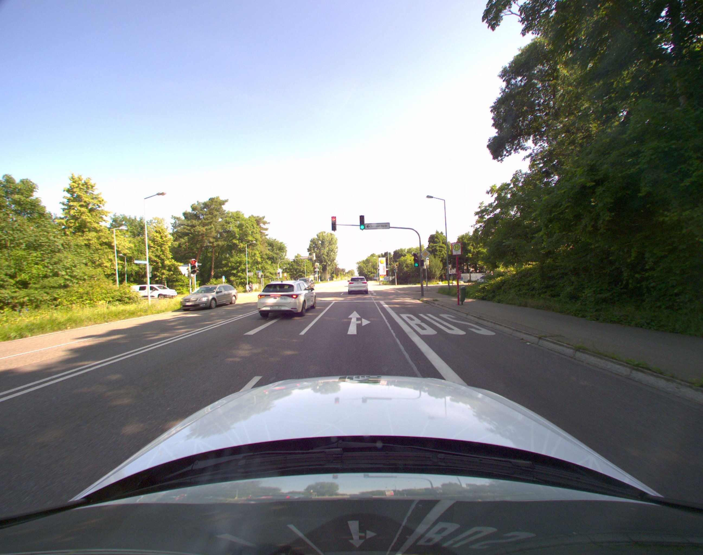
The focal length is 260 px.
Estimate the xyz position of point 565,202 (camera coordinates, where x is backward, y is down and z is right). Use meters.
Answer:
(-7.48, -2.07, 5.95)

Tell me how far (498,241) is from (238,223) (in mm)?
41445

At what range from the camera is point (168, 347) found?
236 inches

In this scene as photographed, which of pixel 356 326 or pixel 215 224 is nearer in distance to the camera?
pixel 356 326

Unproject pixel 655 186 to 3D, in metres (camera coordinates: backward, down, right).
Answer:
(-5.92, -1.99, 6.74)

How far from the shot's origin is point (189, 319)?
10942 millimetres

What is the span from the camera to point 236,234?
155 ft

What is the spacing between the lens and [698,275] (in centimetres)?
627

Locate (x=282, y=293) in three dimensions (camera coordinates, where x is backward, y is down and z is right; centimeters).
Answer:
(-974, 65, -273)

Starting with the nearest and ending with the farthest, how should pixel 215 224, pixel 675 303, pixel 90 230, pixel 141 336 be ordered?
1. pixel 675 303
2. pixel 141 336
3. pixel 90 230
4. pixel 215 224

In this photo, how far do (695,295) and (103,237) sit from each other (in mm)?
40799

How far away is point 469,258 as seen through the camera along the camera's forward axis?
4506 cm

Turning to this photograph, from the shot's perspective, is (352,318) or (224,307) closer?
(352,318)

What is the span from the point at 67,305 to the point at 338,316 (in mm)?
17077

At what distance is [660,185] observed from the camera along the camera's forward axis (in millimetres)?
5851

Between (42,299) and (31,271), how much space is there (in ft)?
5.04

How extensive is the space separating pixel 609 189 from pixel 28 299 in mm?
23360

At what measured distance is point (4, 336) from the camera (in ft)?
27.6

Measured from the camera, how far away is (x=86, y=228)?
2670 cm

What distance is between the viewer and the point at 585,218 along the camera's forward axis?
7.47 metres

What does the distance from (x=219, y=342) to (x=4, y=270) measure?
15456 mm

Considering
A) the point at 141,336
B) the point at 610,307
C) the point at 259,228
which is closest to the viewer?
the point at 141,336

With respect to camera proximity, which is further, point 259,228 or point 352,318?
point 259,228
